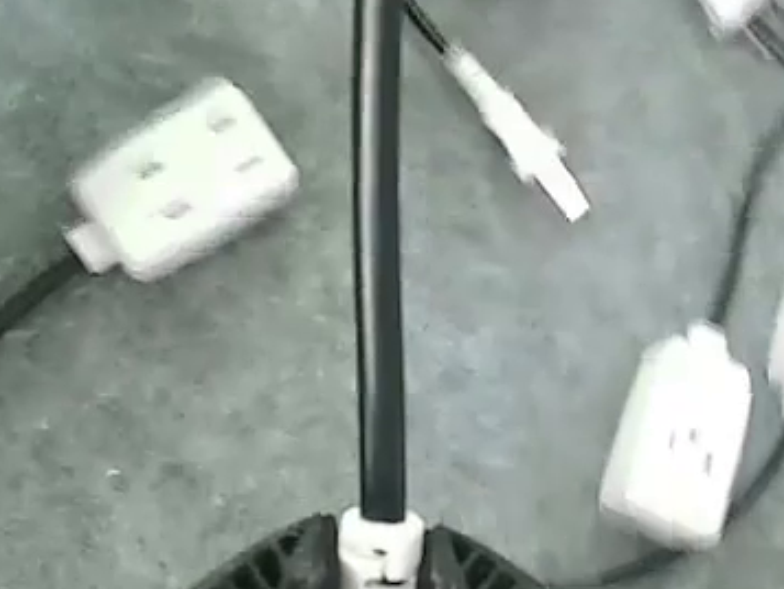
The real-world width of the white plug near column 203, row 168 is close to 3 cm.
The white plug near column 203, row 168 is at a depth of 26 cm.
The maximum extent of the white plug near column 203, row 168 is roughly 6 cm.
